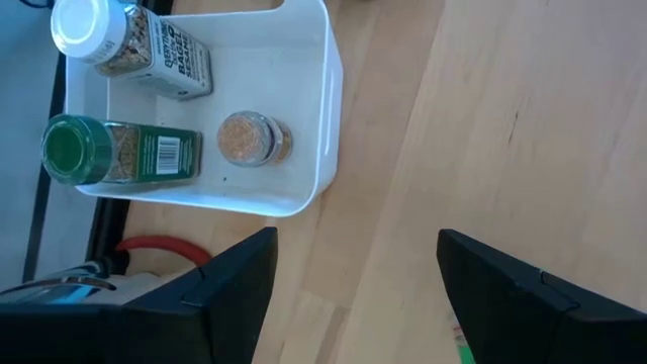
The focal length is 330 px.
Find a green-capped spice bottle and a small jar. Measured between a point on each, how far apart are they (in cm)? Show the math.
Green-capped spice bottle: at (95, 151), depth ≈ 19.8 cm
Small jar: at (255, 137), depth ≈ 22.3 cm
Offset across the image ≈ 9.3 cm
Depth offset = 22.3 - 19.8 = 2.5 cm
Total distance = sqrt(offset across the image^2 + depth offset^2) = sqrt(9.3^2 + 2.5^2) = 9.6 cm
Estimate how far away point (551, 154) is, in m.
0.23
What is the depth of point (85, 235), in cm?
32.2
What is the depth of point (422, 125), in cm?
25.6
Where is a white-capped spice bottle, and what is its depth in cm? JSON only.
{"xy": [108, 33], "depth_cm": 19.3}
